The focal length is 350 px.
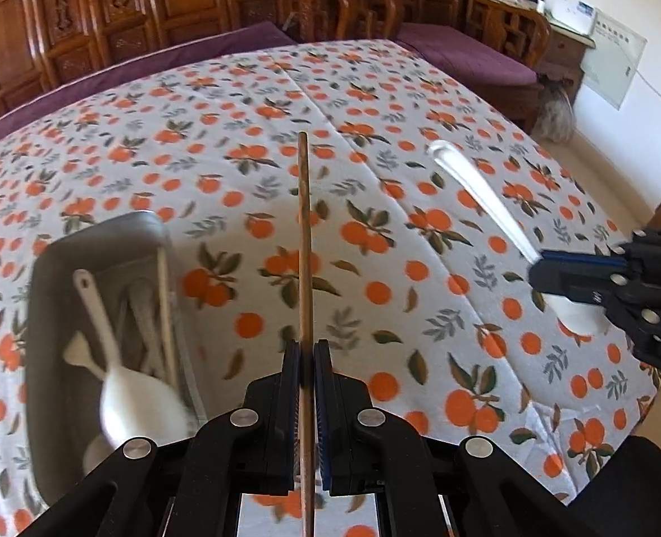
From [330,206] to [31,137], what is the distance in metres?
0.57

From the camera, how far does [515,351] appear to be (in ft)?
0.80

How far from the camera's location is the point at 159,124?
40.6 cm

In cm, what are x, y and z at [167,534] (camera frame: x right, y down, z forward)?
(-2.7, 4.6, 4.1)

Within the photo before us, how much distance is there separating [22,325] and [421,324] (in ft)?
1.17

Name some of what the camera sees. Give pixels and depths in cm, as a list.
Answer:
- smooth grey rectangular tray [44, 332]: 19.0 cm
- tablecloth [420, 287]: 27.5 cm

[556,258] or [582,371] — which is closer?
[556,258]

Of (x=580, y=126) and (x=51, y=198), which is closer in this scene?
(x=51, y=198)

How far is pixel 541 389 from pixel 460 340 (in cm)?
8.2

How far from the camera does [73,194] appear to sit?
0.32 meters

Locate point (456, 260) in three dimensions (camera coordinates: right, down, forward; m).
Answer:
(0.112, -0.007, 0.294)

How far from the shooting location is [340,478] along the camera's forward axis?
0.216 feet

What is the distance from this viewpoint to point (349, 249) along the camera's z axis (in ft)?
0.96

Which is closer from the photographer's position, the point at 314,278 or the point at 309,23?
the point at 314,278

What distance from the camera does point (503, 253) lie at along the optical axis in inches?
11.92

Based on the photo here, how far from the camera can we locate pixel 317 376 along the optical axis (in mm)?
100

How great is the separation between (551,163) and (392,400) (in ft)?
1.36

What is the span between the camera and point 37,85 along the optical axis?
778 millimetres
